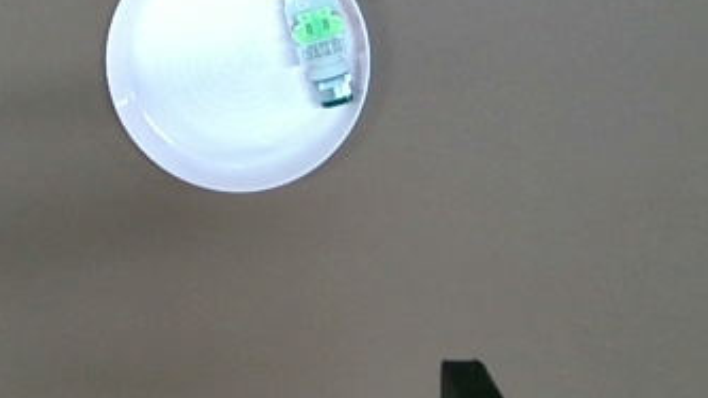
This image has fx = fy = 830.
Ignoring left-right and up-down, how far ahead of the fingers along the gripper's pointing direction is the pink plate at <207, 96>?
0.427 metres
